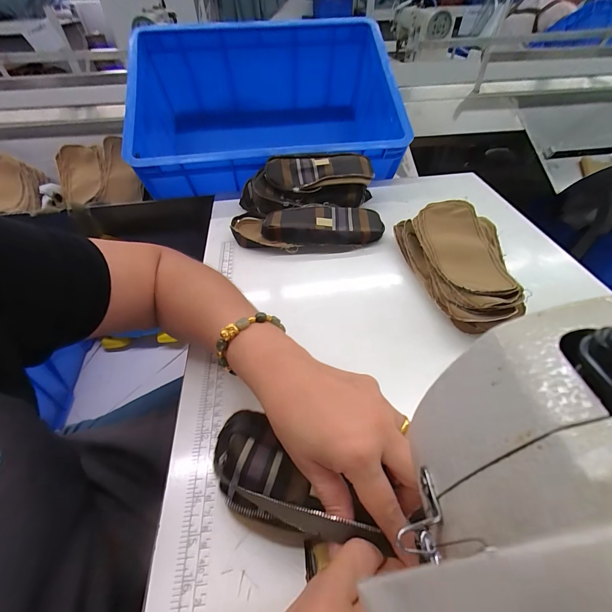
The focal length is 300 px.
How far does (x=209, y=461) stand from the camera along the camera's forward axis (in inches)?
10.38

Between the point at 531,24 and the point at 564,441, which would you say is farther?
the point at 531,24

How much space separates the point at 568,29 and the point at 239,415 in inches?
76.51

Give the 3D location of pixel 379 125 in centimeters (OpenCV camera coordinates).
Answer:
(19.2, -47.3, 78.9)

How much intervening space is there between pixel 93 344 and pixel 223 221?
1.756 ft

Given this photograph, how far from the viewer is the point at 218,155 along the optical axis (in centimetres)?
51.3

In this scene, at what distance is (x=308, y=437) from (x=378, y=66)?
72.4 centimetres

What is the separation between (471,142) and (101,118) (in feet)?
3.37

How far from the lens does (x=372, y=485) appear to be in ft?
0.62

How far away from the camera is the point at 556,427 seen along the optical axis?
0.212ft

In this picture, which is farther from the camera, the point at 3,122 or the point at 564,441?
the point at 3,122

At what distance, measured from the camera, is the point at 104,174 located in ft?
2.18

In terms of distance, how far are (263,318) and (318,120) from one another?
739 mm

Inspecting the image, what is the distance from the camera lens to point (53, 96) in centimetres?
75.9

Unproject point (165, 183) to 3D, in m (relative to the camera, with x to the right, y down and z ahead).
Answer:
(-0.261, -0.227, 0.561)

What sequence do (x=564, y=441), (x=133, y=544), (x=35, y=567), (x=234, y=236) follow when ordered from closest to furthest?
(x=564, y=441)
(x=35, y=567)
(x=133, y=544)
(x=234, y=236)

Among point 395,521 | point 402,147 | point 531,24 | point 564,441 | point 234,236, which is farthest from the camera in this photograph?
point 531,24

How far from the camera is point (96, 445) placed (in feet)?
1.26

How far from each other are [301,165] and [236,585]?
518 millimetres

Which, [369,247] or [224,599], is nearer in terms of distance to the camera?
[224,599]

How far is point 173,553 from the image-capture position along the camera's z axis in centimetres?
22.2

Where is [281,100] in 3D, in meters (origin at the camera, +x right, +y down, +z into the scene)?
(-0.064, -0.531, 0.779)

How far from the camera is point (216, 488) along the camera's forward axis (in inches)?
9.84
